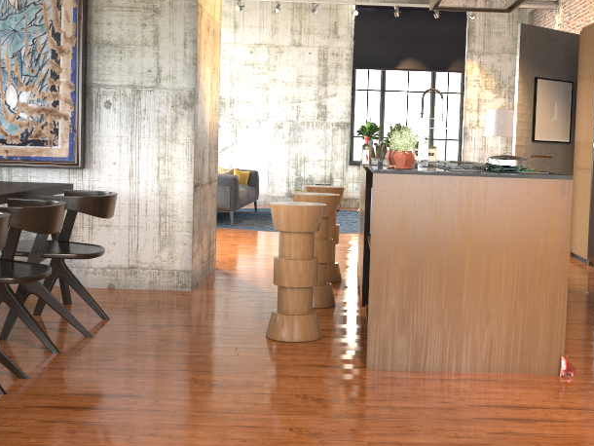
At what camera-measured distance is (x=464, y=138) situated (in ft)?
61.9

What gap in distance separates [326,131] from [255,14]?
118 inches

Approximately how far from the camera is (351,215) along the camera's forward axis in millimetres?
16872

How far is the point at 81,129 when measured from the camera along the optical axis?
312 inches

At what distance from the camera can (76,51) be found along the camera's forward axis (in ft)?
26.0

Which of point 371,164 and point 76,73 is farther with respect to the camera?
point 76,73

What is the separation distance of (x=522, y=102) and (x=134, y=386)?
8137mm

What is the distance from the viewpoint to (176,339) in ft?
20.2

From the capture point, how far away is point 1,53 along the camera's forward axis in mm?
7961

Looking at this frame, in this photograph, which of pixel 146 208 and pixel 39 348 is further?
pixel 146 208

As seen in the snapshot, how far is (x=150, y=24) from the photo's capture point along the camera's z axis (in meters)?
7.92

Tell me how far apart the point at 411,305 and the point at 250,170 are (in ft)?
38.1

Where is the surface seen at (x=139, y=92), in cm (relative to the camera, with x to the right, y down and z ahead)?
(-143, -120, 798)

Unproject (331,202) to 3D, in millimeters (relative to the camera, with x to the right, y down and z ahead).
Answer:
(297, -179, 7359)

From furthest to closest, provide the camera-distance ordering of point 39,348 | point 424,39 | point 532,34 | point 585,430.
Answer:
1. point 424,39
2. point 532,34
3. point 39,348
4. point 585,430

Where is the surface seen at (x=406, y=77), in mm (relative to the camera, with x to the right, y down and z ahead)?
(2426, -3227, 18918)

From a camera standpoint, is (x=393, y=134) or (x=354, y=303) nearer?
(x=393, y=134)

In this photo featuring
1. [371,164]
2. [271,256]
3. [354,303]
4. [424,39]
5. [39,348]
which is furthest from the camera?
[424,39]

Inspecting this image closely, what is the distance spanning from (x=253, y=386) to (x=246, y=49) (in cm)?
1474

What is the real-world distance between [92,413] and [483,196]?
2.59 meters

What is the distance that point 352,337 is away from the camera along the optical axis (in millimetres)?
6323

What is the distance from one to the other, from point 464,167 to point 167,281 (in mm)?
3277

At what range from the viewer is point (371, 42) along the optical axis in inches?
739
